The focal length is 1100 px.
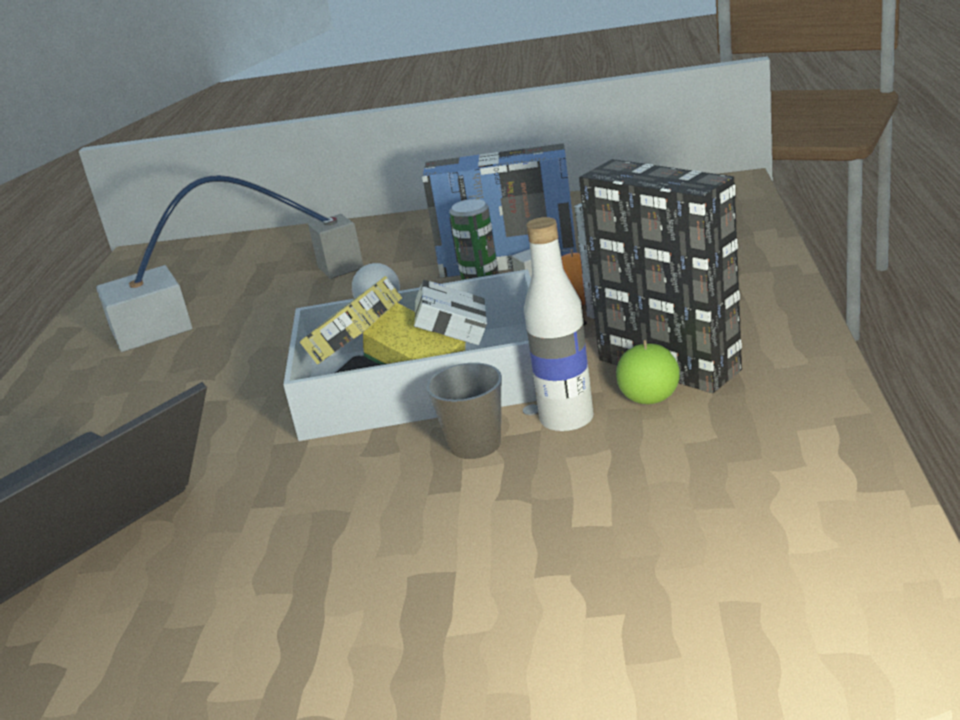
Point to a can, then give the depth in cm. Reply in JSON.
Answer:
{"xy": [474, 239], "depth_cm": 146.8}

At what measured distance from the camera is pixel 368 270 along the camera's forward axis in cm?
150.8

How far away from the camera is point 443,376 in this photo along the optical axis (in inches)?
47.04

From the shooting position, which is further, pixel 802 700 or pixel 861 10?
pixel 861 10

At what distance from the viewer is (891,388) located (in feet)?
7.627

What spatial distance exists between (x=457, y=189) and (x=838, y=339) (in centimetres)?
56.1

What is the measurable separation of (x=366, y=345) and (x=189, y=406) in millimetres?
298

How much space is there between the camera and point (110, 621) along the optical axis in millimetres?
1030

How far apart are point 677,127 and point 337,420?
840mm

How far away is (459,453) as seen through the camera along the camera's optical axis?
3.874 ft

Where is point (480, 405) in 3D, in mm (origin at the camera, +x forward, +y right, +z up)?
(1140, 1, -47)

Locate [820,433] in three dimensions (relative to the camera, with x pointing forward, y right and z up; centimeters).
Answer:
(112.6, 34.7, -7.5)

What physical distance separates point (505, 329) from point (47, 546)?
2.031 ft

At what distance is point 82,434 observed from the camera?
52.40 inches

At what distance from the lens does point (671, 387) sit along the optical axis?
3.929 ft

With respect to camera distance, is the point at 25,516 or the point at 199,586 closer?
the point at 25,516

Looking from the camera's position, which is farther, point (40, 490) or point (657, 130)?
point (657, 130)

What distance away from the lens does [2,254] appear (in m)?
3.925
